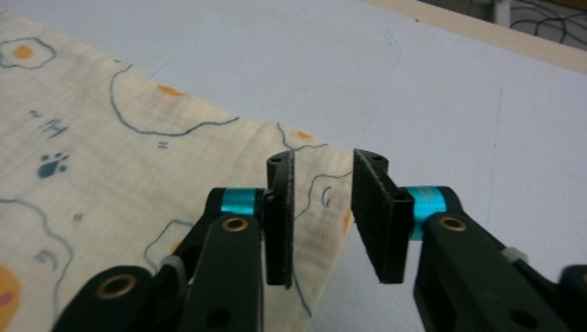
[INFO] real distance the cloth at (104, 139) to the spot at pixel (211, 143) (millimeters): 56
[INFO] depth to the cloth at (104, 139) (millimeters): 158
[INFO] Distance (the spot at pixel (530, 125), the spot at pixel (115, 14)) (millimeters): 292
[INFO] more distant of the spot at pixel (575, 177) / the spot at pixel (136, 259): spot at pixel (575, 177)
